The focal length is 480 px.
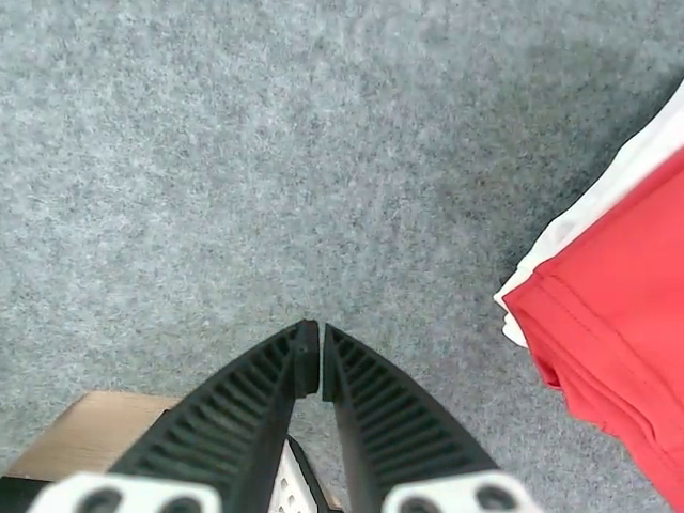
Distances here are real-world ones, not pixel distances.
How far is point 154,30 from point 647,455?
0.279 metres

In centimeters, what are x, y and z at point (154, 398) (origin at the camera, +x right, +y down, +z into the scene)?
(-10.2, 7.3, 25.0)

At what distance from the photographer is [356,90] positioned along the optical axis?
0.220 meters

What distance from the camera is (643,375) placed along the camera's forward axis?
193 millimetres

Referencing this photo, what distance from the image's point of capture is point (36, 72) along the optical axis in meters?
0.211

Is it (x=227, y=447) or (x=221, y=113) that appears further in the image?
(x=221, y=113)

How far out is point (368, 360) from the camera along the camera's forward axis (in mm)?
117

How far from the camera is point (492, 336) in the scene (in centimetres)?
25.3

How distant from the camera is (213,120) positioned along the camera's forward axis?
8.65 inches

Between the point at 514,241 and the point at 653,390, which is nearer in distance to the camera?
the point at 653,390

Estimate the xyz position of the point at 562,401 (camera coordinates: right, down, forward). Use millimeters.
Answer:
(115, 79, 265)

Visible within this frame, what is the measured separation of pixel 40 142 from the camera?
0.218 metres

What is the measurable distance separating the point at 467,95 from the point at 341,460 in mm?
194

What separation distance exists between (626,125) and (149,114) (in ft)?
0.731

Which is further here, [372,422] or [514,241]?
[514,241]

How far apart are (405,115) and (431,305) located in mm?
94

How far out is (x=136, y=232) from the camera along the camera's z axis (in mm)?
229

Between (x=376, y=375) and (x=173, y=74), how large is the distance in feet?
0.562

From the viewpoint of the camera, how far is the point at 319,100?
0.221 meters

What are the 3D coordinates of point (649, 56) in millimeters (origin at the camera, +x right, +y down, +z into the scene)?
(138, -93, 224)

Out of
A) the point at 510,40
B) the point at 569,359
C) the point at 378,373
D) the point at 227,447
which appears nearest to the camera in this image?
the point at 227,447

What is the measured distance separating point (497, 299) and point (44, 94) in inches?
8.81

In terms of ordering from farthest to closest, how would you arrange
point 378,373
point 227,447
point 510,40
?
point 510,40
point 378,373
point 227,447
